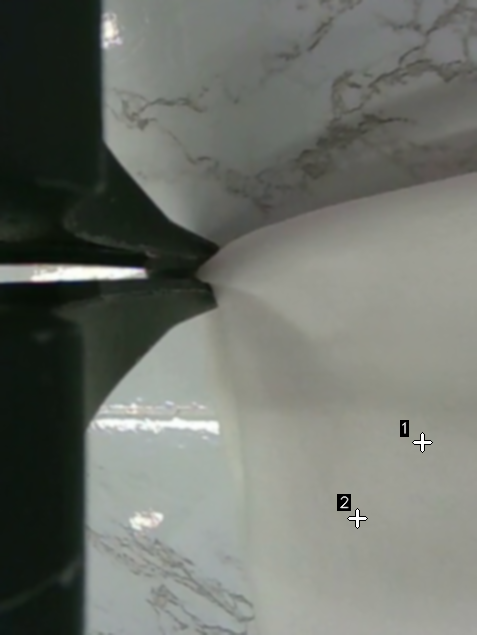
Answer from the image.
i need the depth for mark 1 approximately 13.5 cm
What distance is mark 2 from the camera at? approximately 15.3 cm
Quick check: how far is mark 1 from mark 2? approximately 3.1 cm
